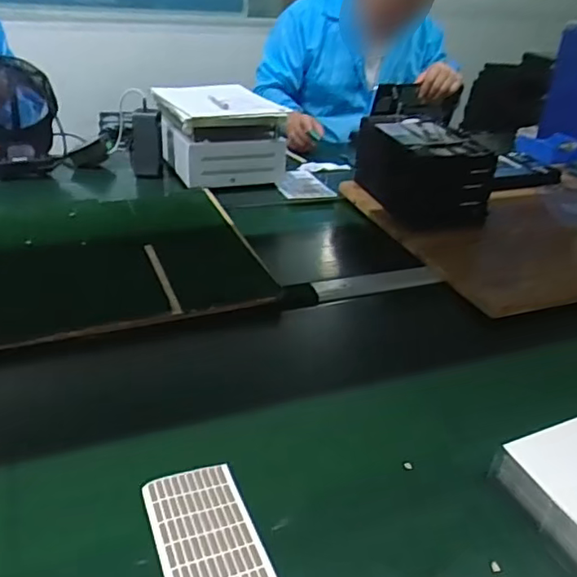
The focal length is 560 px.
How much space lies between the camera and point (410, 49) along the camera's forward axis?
1.556m

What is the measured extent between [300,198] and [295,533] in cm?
71.5

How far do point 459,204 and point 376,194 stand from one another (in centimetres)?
15.0

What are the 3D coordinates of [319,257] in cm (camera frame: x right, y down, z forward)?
(6.3, -6.3, 112.8)

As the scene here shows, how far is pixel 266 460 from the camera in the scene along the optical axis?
54.6 centimetres

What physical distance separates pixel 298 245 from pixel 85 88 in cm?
141.6

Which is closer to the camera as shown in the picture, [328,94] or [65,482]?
[65,482]

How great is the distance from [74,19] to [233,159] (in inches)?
51.77

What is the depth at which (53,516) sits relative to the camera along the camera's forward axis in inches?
18.59

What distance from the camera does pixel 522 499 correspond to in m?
0.496

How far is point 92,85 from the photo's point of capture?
2106 mm

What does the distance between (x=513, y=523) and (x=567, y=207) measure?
82.1cm

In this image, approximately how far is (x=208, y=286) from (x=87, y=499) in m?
0.334

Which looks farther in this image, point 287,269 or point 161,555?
point 287,269

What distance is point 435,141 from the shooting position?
3.315 feet

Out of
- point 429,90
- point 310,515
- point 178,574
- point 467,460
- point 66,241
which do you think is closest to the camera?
point 178,574

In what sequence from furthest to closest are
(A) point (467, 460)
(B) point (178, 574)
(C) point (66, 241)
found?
(C) point (66, 241) > (A) point (467, 460) > (B) point (178, 574)

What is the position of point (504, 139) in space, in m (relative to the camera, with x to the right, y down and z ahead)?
(0.622, -0.429, 1.626)

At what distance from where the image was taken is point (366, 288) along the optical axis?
0.853m

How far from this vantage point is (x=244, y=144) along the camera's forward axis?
3.523ft

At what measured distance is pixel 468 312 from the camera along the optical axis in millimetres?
814

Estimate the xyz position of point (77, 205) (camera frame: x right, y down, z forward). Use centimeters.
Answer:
(-35.6, -13.9, 95.0)

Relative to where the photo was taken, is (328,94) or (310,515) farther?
(328,94)
